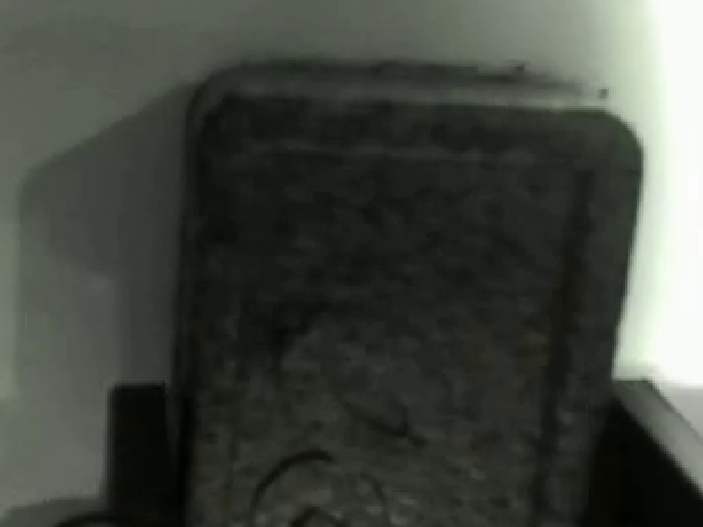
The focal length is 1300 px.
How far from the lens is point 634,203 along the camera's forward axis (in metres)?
0.16

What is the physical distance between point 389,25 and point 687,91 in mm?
38

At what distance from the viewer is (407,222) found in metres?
0.15

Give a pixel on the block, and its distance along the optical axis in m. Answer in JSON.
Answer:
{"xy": [414, 238], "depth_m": 0.156}

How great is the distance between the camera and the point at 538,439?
161 millimetres

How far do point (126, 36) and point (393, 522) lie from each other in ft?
0.23

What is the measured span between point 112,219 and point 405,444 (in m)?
0.05

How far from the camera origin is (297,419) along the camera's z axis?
0.517 ft

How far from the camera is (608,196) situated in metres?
0.16

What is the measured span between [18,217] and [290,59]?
0.04 m

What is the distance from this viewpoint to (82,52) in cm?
16.9

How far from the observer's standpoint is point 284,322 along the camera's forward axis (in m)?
0.16

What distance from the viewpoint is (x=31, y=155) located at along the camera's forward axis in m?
0.17

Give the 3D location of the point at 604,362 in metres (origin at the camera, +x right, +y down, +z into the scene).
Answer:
(0.029, 0.012, 0.161)

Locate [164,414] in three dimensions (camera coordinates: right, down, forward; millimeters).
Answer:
(-21, 17, 147)
